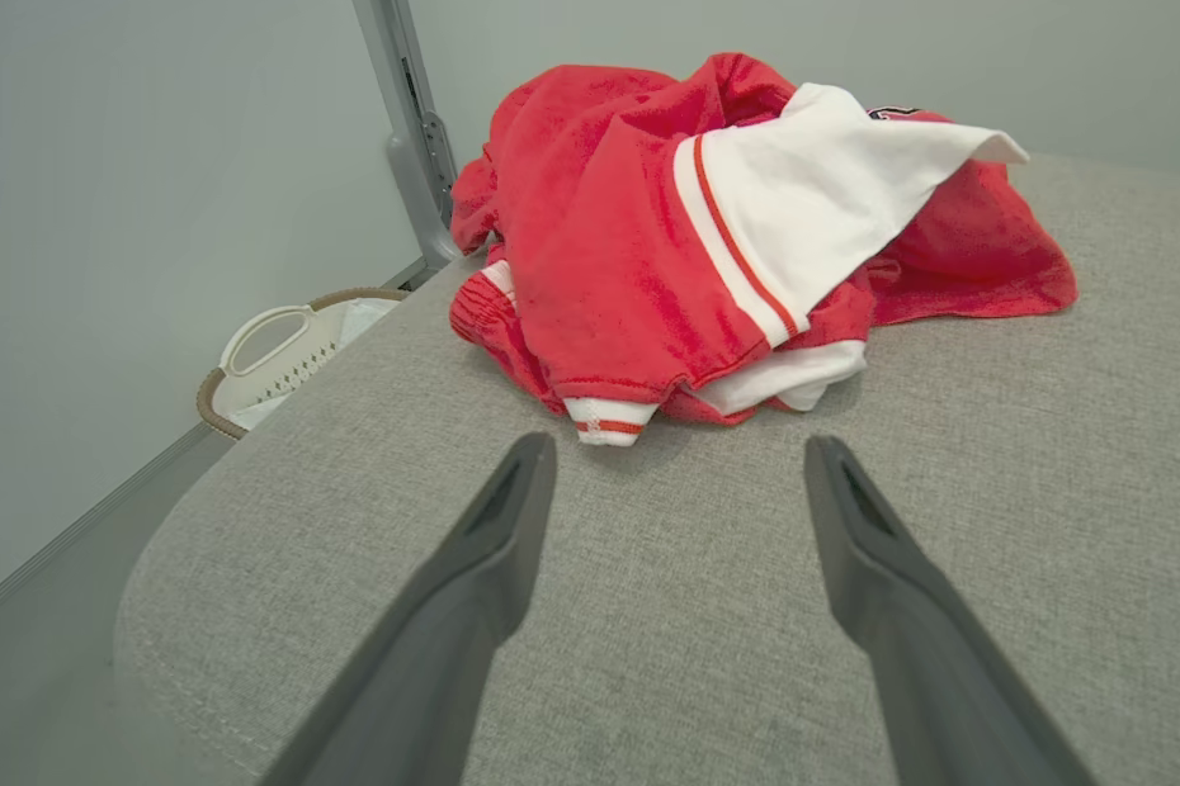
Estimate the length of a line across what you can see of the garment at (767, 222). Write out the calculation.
Actual size ≈ 20.8 cm
Endpoints: (471, 278), (1007, 178)
Apparent size = √((1007 - 471)² + (278 - 178)²) = 545 px
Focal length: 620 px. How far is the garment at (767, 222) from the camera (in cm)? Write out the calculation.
Distance = focal length · actual size / apparent size = 620 · 20.8 / 545 = 23.7 cm
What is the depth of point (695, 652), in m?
0.172
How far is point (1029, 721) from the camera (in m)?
0.061
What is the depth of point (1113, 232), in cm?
29.6
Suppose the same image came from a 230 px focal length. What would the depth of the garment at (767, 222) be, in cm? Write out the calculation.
Distance = focal length · actual size / apparent size = 230 · 20.8 / 545 = 8.8 cm
